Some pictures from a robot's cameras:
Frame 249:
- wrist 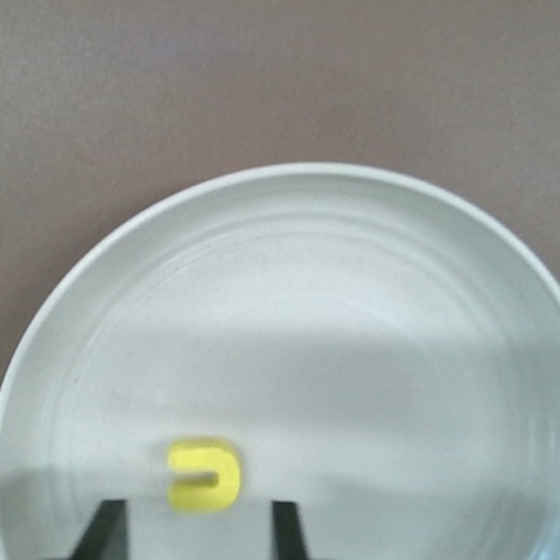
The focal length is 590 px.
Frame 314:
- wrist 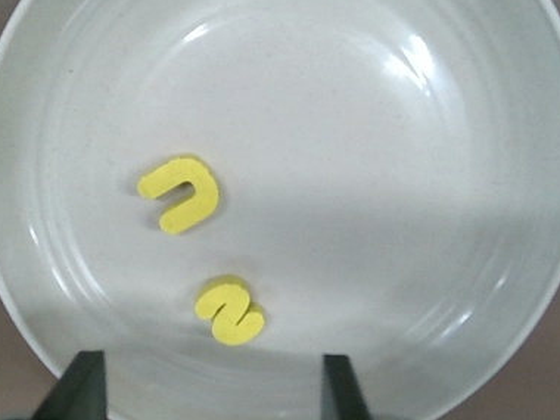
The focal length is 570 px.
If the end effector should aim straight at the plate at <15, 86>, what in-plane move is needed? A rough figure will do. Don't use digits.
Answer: left: six centimetres / up: nine centimetres
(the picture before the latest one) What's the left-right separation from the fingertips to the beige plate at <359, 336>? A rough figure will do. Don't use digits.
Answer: right: five centimetres
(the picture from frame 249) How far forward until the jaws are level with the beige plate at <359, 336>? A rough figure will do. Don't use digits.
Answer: four centimetres
